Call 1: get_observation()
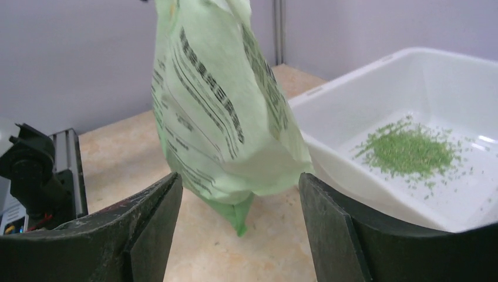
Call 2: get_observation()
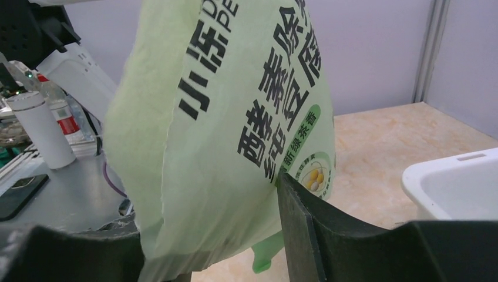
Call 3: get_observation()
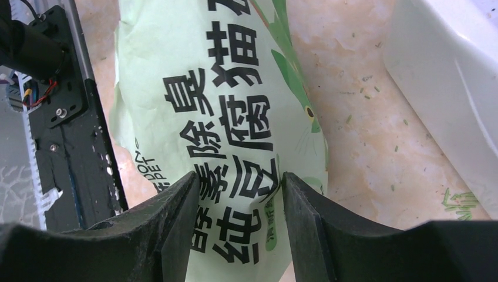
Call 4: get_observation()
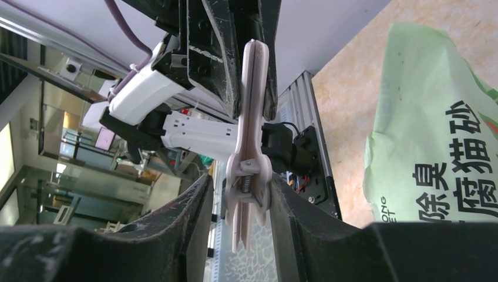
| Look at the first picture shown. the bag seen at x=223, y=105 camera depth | 0.200 metres. |
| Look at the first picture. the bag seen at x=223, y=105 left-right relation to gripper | Left. |
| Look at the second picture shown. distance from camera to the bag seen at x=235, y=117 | 0.099 metres. |
